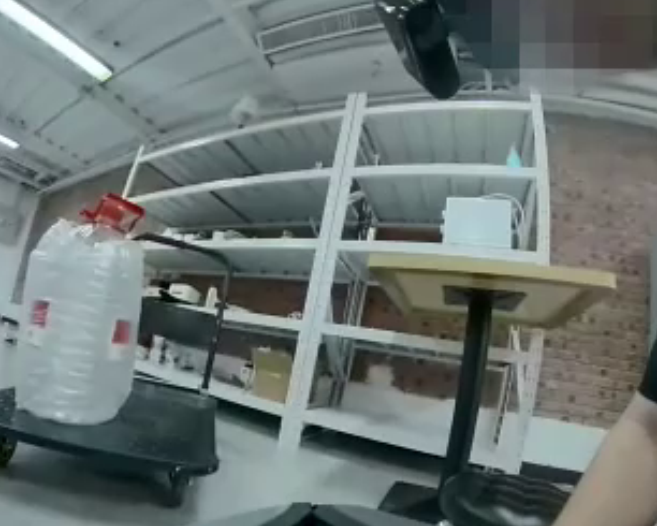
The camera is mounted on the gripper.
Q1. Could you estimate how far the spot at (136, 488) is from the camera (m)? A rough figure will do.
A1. 0.6 metres

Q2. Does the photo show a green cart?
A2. no

